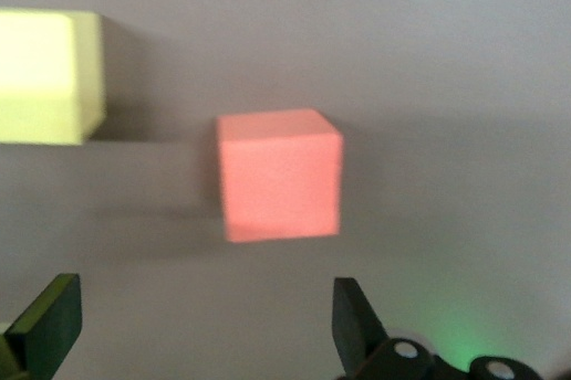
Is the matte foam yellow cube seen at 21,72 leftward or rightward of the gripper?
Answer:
left
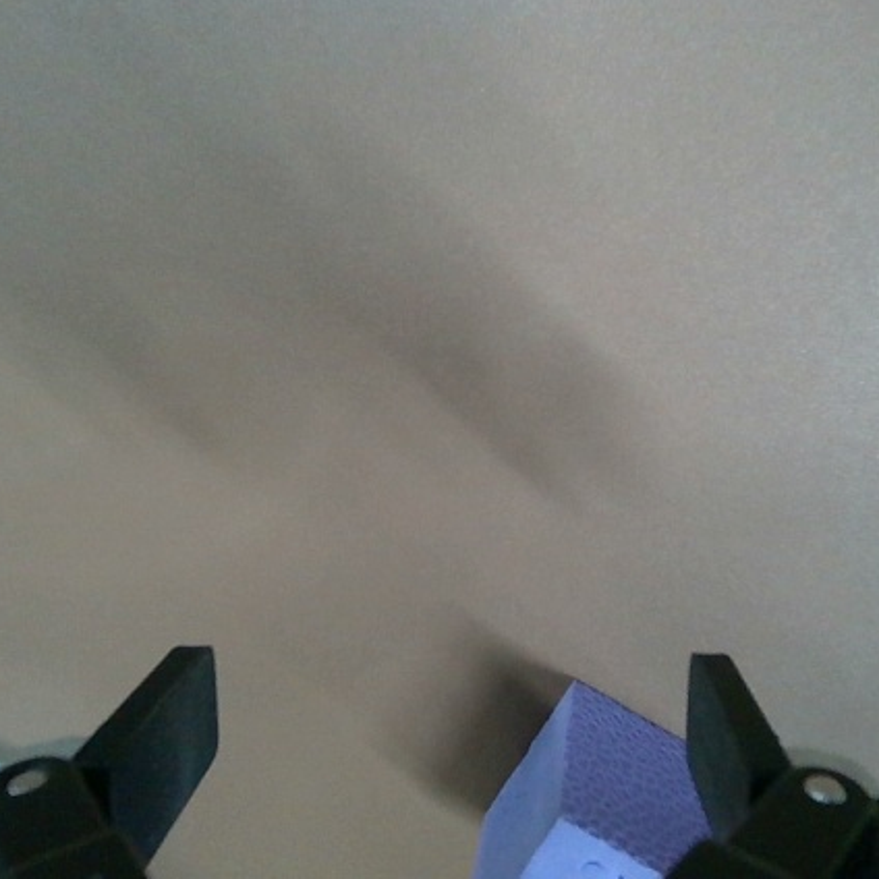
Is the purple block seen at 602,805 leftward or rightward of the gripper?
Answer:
right
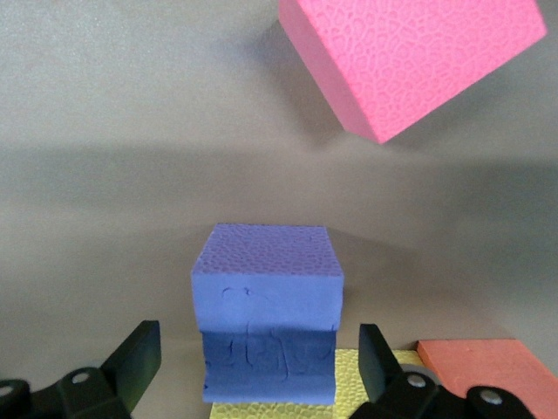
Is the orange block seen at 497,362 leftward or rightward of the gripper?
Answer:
right
